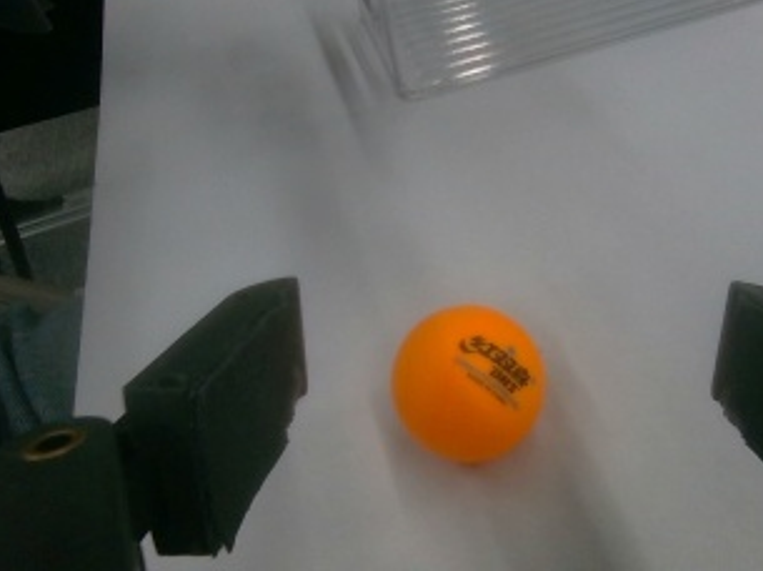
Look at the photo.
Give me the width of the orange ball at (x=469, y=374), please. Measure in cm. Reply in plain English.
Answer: Roughly 3.7cm.
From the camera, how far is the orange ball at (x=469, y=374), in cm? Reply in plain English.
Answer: The depth is 12.2cm.
